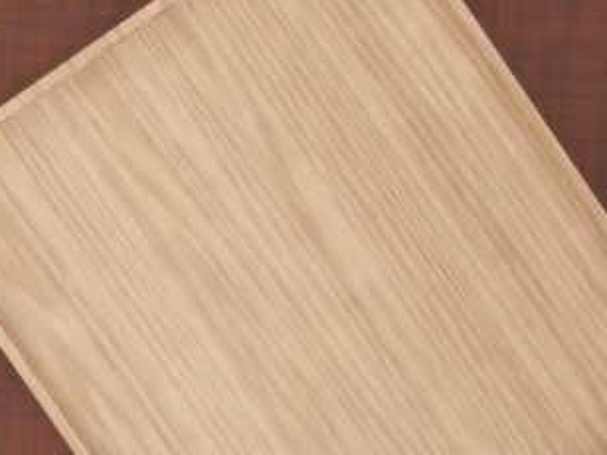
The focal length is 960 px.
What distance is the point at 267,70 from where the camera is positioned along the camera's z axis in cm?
38.8

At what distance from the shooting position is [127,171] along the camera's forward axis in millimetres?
393

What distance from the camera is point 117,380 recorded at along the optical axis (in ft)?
1.316

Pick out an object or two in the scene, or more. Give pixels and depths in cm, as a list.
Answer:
- tray [309,273]: 39.6 cm

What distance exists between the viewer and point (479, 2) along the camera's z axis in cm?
38.8

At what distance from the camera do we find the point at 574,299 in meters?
0.397

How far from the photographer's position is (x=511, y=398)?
401 millimetres

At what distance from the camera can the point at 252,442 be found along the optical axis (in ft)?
1.323

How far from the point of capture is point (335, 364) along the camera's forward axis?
400mm
